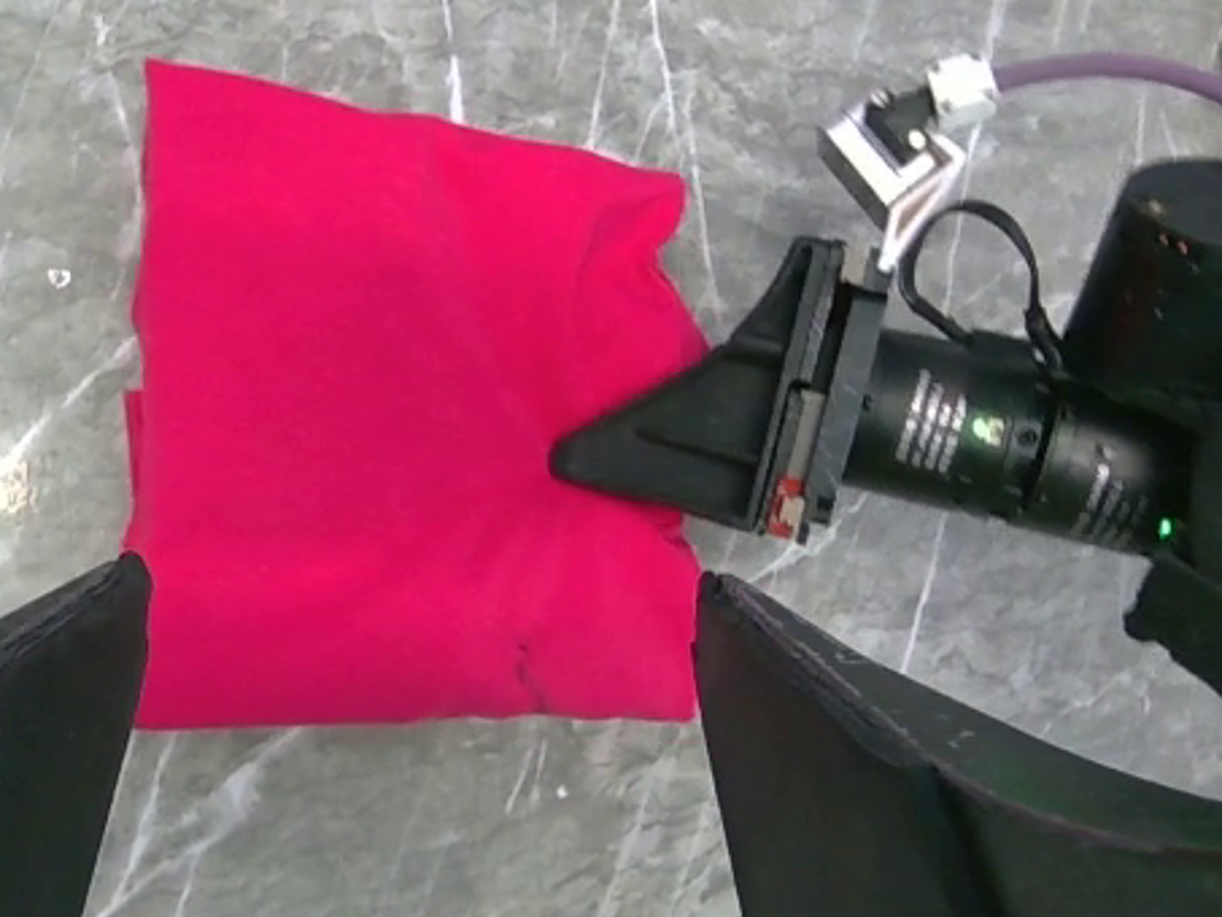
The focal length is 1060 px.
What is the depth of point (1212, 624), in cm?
28.2
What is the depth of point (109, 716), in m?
0.134
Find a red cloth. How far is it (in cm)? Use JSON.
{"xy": [384, 303], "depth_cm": 37.4}
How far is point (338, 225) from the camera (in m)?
0.371
